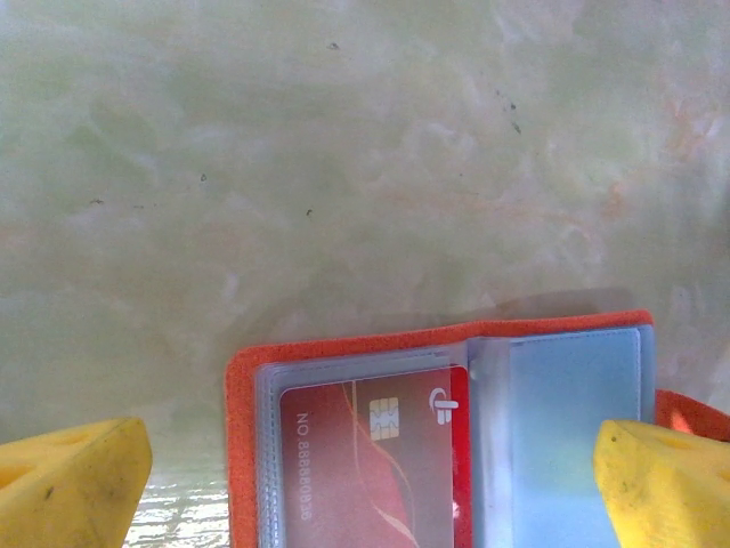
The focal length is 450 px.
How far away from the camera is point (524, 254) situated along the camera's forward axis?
0.152 metres

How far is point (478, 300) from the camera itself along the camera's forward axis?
14.6 cm

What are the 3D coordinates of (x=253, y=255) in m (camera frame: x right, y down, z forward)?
(-0.029, -0.005, 0.118)

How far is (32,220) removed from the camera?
10.0 centimetres

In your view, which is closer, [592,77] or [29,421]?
[29,421]

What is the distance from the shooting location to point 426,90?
13.7 cm

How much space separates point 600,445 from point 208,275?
0.097 m

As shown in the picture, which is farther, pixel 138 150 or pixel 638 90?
pixel 638 90

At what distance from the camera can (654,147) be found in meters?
0.177

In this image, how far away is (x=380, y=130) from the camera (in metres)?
0.132

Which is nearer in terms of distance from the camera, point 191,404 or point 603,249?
point 191,404

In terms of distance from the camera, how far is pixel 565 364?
0.146 metres

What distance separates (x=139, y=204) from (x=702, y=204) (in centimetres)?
21.4

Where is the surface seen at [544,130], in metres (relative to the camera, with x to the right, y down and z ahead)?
(0.063, -0.050, 0.155)

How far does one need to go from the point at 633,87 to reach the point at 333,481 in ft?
0.583

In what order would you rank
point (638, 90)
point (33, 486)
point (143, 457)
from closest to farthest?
point (33, 486), point (143, 457), point (638, 90)

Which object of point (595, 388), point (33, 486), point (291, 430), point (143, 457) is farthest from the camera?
point (595, 388)

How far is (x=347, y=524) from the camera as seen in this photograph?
0.117m

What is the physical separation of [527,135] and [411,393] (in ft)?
0.313

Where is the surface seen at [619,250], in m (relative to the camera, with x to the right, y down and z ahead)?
(0.097, -0.009, 0.170)

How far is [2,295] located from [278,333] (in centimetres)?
6.2

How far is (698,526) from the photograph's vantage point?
6.5cm

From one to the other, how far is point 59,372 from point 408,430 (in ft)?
0.287
